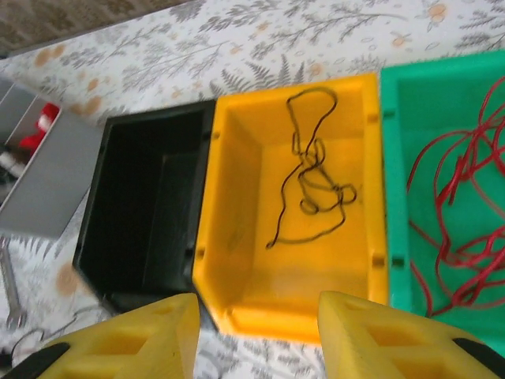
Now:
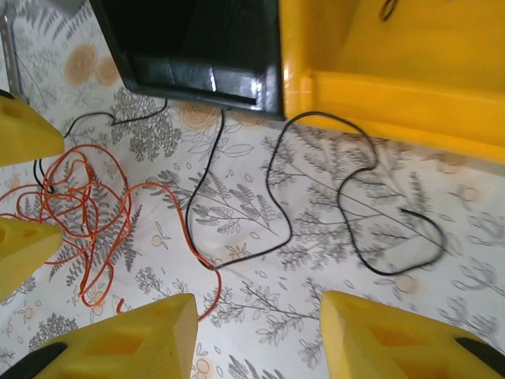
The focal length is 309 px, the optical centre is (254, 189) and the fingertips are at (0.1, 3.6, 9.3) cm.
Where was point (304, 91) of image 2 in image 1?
[227, 322]
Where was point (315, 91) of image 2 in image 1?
[233, 321]
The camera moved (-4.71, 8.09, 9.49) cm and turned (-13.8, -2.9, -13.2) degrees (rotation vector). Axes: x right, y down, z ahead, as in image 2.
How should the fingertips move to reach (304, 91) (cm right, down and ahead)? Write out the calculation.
Match in image 1: (227, 322)
Lens distortion: small
Corrected for the turn = (227, 322) rotated by (13.8, 2.9, 13.2) degrees = (225, 234)
Parallax in y = 234 - 91 = 143 px
Pixels from centre = 234 - 189 = 45 px
Depth = (focal length * move down - pixels from centre * move ahead) / parallax = (309 * 8.09 - 45 * 9.49) / 143 = (2499.81 - 427.05) / 143 = 2072.76 / 143 = 14.5 cm
Right of the camera = (x - centre x) * depth / focal length = (304 - 254) * 14.5 / 309 = 2.3 cm
Down from the camera = (y - centre y) * depth / focal length = (91 - 189) * 14.5 / 309 = -4.6 cm
Offset = (right, down, depth) - fingertips = (2.3, -4.6, 14.5) - (0.1, 3.6, 9.3) = (2.2, -8.2, 5.2) cm
Is that point where the fingertips would close? no
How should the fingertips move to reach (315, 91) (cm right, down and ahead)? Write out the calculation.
Match in image 1: (233, 321)
Lens distortion: small
Corrected for the turn = (233, 321) rotated by (13.8, 2.9, 13.2) degrees = (230, 234)
Parallax in y = 234 - 91 = 143 px
Pixels from centre = 234 - 189 = 45 px
Depth = (focal length * move down - pixels from centre * move ahead) / parallax = (309 * 8.09 - 45 * 9.49) / 143 = (2499.81 - 427.05) / 143 = 2072.76 / 143 = 14.5 cm
Right of the camera = (x - centre x) * depth / focal length = (315 - 254) * 14.5 / 309 = 2.9 cm
Down from the camera = (y - centre y) * depth / focal length = (91 - 189) * 14.5 / 309 = -4.6 cm
Offset = (right, down, depth) - fingertips = (2.9, -4.6, 14.5) - (0.1, 3.6, 9.3) = (2.8, -8.2, 5.2) cm
Is that point where the fingertips would close? no
